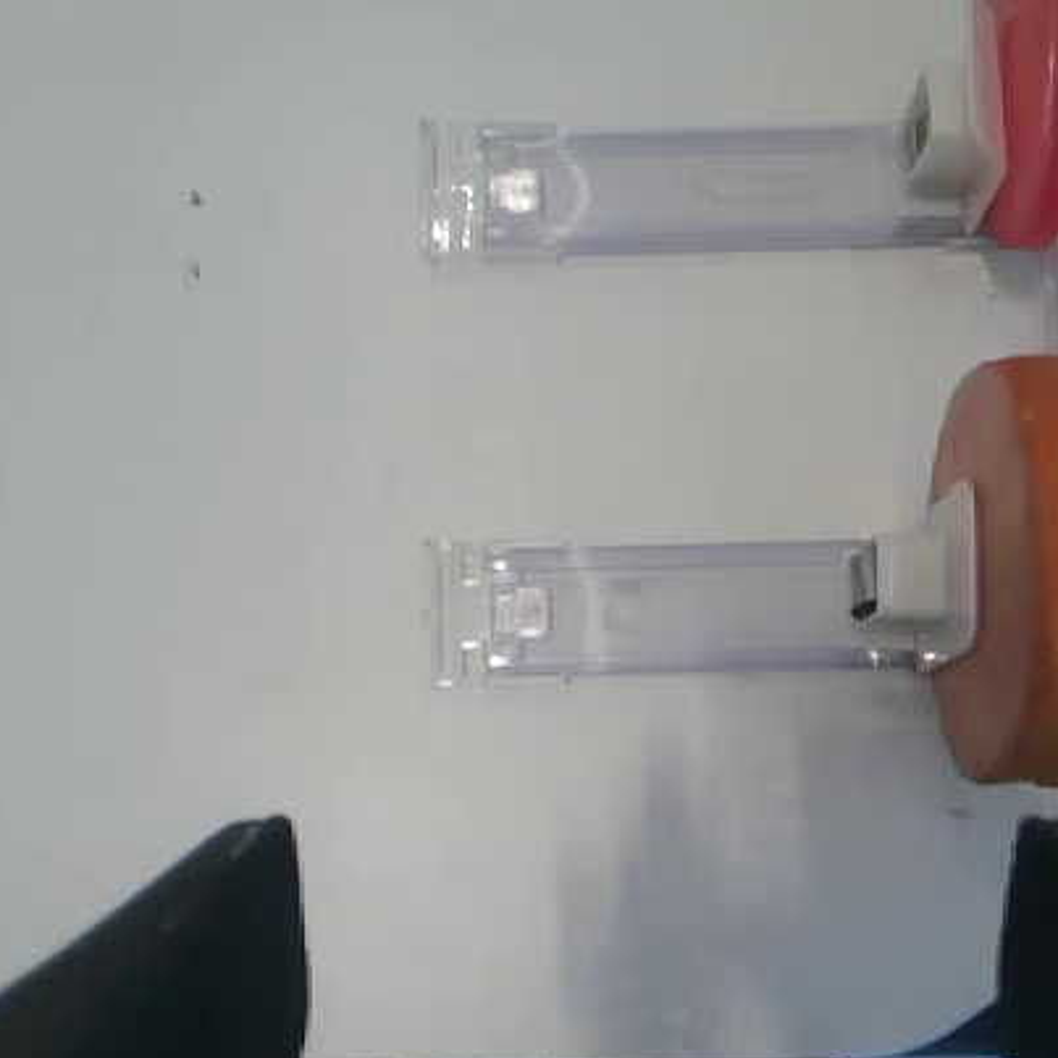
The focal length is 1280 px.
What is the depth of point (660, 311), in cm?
34.4
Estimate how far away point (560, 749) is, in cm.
32.6
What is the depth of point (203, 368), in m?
0.341
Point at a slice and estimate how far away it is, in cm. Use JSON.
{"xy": [1027, 702], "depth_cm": 24.7}
